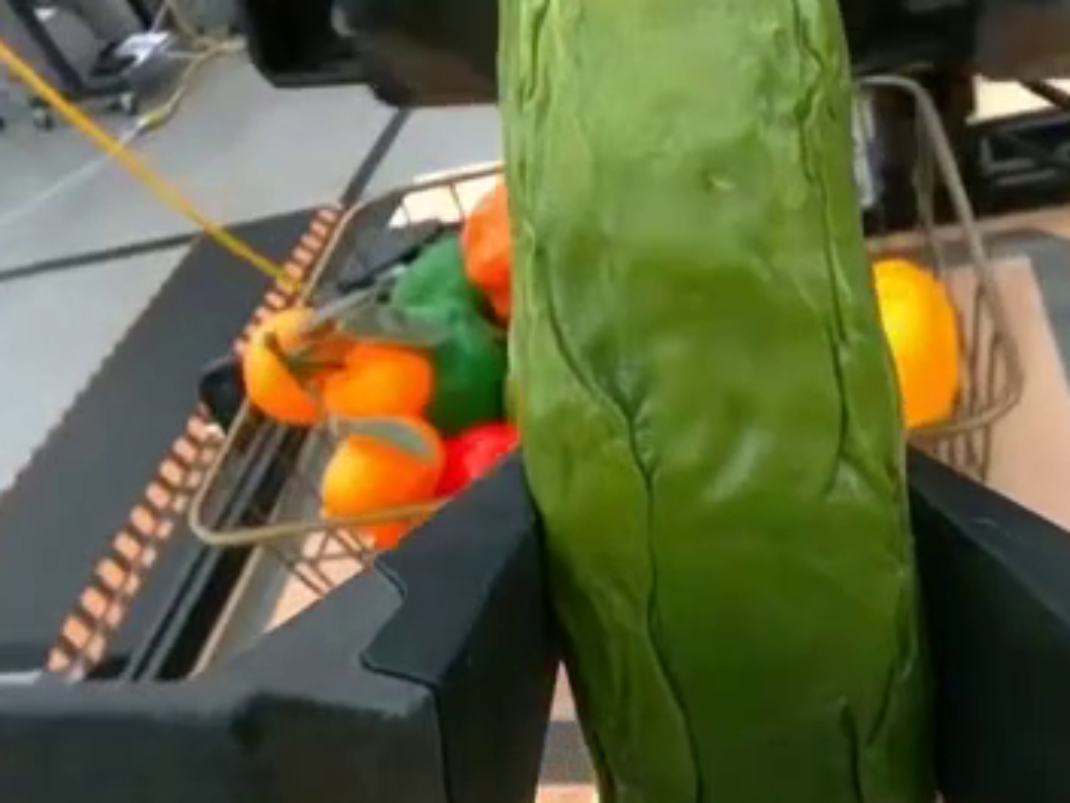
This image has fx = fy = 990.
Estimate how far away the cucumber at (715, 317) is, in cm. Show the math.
Actual size ≈ 3.0 cm
Opposite edges: (512, 343), (873, 298)
Size in pixels = √((873 - 512)² + (343 - 298)²) = 364 px
Distance from the camera = focal length × actual size / size in pixels = 990 × 3.0 / 364 = 8.2 cm
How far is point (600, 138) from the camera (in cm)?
7.9
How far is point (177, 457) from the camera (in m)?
2.059
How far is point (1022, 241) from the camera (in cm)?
51.0
